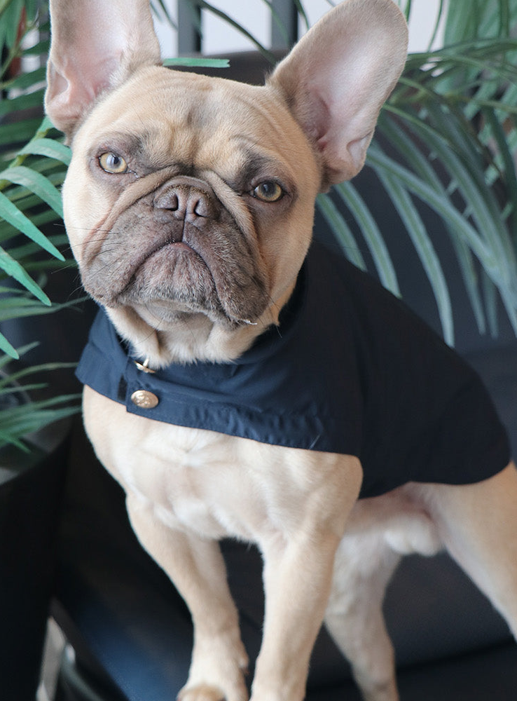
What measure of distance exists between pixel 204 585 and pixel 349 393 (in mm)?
243

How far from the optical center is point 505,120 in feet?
4.38

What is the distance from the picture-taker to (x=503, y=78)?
1.06m

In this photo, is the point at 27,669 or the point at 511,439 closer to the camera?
the point at 27,669

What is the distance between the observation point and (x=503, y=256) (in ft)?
3.22

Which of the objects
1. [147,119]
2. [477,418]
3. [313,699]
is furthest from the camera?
[313,699]

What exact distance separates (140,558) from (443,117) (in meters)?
0.53

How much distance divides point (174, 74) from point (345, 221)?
571mm

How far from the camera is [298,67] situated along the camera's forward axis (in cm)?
83

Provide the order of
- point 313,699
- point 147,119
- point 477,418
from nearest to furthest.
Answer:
1. point 147,119
2. point 477,418
3. point 313,699

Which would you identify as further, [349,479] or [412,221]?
[412,221]

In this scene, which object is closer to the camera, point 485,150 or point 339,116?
point 339,116

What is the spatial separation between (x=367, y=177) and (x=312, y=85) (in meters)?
0.56

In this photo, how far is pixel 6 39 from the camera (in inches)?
42.7

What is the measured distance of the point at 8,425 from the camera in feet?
3.37

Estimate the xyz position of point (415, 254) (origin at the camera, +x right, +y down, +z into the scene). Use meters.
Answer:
(0.20, -0.12, 1.41)

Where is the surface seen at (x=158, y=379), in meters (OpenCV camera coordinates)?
(-0.08, 0.02, 0.84)

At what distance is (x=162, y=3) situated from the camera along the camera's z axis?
1.09 meters

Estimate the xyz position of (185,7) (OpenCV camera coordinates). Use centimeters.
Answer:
(-10, -48, 155)

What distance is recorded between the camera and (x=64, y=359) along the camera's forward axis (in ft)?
3.90

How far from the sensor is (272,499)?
2.76 ft

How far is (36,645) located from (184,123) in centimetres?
55

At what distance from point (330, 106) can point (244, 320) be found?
202 mm
